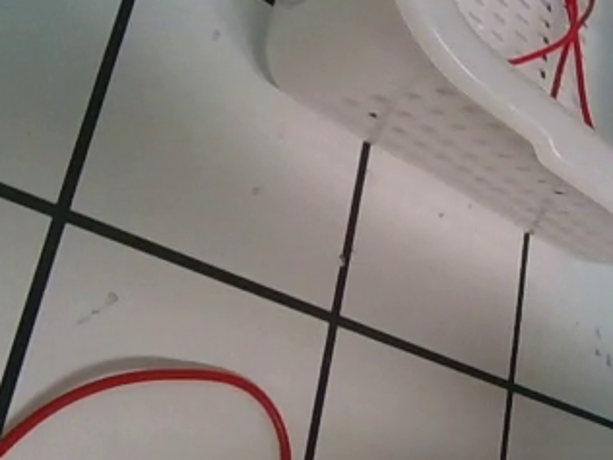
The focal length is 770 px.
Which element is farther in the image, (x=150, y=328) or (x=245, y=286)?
(x=245, y=286)

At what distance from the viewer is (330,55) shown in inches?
8.76

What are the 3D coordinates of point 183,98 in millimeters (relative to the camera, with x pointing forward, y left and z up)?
(244, 38, 41)

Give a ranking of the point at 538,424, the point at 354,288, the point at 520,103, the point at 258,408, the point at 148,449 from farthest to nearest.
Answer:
1. the point at 538,424
2. the point at 354,288
3. the point at 258,408
4. the point at 148,449
5. the point at 520,103

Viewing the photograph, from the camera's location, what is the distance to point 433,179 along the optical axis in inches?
12.22

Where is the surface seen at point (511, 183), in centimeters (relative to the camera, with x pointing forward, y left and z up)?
(27.0, -7.3, 1.6)

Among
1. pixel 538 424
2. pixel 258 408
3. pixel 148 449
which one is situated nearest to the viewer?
pixel 148 449

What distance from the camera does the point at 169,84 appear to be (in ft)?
0.79

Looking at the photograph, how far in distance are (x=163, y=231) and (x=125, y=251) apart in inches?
0.55

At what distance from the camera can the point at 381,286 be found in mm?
282

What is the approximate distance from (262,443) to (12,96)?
4.92 inches

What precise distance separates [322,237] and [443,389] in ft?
0.26

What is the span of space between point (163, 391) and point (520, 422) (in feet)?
0.55

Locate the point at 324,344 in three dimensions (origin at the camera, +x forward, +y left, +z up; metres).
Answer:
(0.262, -0.007, -0.039)

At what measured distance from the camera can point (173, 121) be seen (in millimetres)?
240

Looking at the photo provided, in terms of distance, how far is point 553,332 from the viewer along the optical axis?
34.3cm

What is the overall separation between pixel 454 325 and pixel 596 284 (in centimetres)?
10.9

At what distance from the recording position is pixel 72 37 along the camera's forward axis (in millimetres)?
224

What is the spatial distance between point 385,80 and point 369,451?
0.13 m

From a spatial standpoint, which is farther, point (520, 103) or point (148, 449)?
point (148, 449)

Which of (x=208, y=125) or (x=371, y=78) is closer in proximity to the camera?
(x=371, y=78)

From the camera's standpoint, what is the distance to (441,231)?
0.31m

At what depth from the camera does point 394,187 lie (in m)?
0.29
